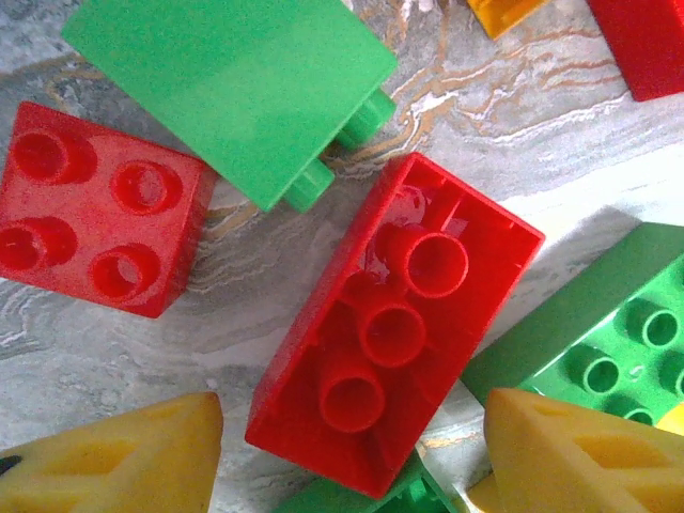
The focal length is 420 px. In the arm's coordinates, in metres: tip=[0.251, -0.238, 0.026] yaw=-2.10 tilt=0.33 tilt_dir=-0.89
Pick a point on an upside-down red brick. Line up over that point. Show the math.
Upside-down red brick: at (397, 321)
Going straight down, the gripper lands at: (353, 414)
Gap right in the picture ≈ 0.008 m
Gap up in the picture ≈ 0.021 m
Picture right, in the arm's axes = (cos(yaw), sin(yaw)) = (cos(-2.10), sin(-2.10)) = (-0.505, -0.863)
Picture up, in the arm's axes = (-sin(yaw), cos(yaw)) = (0.863, -0.505)
Move = gap right × picture right + gap up × picture up = 0.008 × (-0.505, -0.863) + 0.021 × (0.863, -0.505) = (0.014, -0.018) m
Goal = tip + move = (0.251, -0.238) + (0.014, -0.018) = (0.265, -0.256) m
Length of the move = √(0.014² + (-0.018)²) = 0.023 m
Lined up before the move (within 0.02 m)? 0.023 ≥ 0.02, so no
